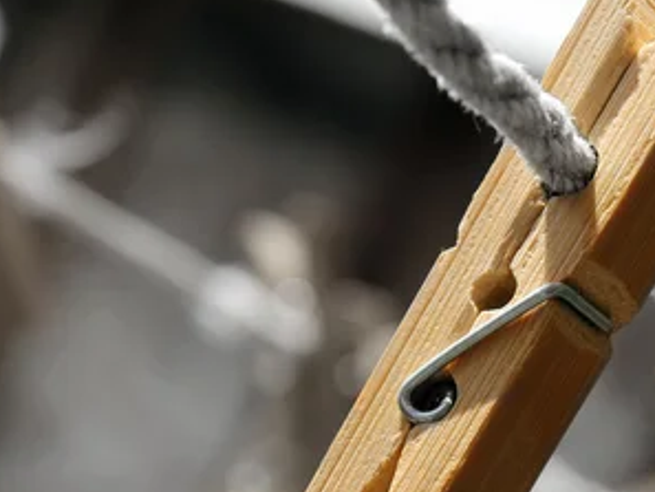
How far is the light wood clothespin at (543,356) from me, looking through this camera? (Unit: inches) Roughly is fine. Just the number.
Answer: 8
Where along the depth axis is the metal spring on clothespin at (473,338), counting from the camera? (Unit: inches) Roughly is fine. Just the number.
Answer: 8
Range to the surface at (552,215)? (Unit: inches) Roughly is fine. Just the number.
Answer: 8
